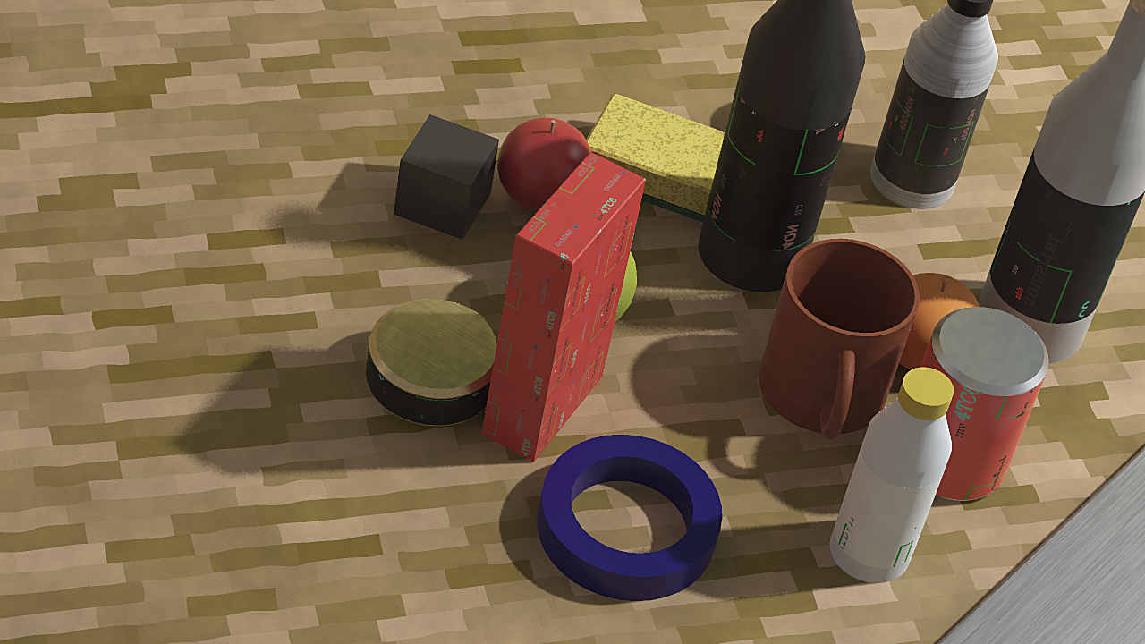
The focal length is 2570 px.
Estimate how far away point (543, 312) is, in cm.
152.6
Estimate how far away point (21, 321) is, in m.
1.639
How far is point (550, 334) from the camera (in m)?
1.535
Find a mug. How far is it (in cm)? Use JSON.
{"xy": [828, 359], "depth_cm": 161.9}
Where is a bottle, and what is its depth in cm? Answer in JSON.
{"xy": [894, 480], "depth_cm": 151.9}
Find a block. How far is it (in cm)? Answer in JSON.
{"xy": [445, 176], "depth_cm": 171.0}
